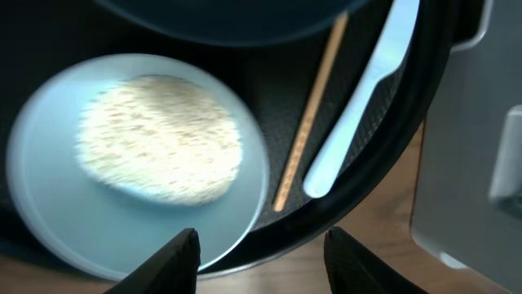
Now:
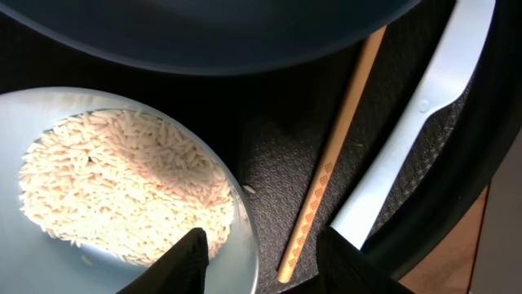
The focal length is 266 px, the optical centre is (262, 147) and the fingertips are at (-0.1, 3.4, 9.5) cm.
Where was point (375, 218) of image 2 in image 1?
[343, 159]
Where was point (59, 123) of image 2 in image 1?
[114, 85]
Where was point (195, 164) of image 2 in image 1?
[214, 116]
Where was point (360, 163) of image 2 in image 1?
[331, 118]
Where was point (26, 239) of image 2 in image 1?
[80, 181]
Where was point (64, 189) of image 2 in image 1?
[112, 139]
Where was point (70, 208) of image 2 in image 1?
[115, 155]
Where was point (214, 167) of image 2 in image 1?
[228, 118]
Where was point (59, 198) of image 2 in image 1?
[106, 146]
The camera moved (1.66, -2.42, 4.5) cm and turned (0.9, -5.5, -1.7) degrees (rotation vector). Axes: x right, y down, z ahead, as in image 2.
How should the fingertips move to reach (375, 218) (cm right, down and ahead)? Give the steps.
Same point in image 1: (343, 159)
Lens distortion: small
Corrected for the turn = (343, 159) rotated by (-0.9, 5.5, 1.7) degrees = (371, 167)
Parallax in y = 167 - 218 = -51 px
Pixels from centre = 167 - 147 = 20 px
Depth = (focal length * move down - pixels from centre * move ahead) / parallax = (266 * (-2.42) - 20 * 4.5) / (-51) = (-643.72 - 90) / (-51) = -733.72 / (-51) = 14.4 cm
Right of the camera = (x - centre x) * depth / focal length = (375 - 262) * 14.4 / 266 = 6.1 cm
Down from the camera = (y - centre y) * depth / focal length = (218 - 147) * 14.4 / 266 = 3.8 cm
Offset = (right, down, depth) - fingertips = (6.1, 3.8, 14.4) - (-0.1, 3.4, 9.5) = (6.2, 0.4, 4.9) cm
Between the fingers? no
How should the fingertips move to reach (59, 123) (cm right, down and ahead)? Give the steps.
Same point in image 1: (114, 85)
Lens distortion: small
Corrected for the turn = (114, 85) rotated by (-0.9, 5.5, 1.7) degrees = (148, 88)
Parallax in x = 148 - 59 = 89 px
Pixels from centre = 148 - 262 = -114 px
Depth = (focal length * move right - pixels from centre * move ahead) / parallax = (266 * 1.66 - (-114) * 4.5) / 89 = (441.56 - (-513)) / 89 = 954.56 / 89 = 10.7 cm
Right of the camera = (x - centre x) * depth / focal length = (59 - 262) * 10.7 / 266 = -8.2 cm
Down from the camera = (y - centre y) * depth / focal length = (123 - 147) * 10.7 / 266 = -1.0 cm
Offset = (right, down, depth) - fingertips = (-8.2, -1.0, 10.7) - (-0.1, 3.4, 9.5) = (-8.1, -4.4, 1.2) cm
Between the fingers? no
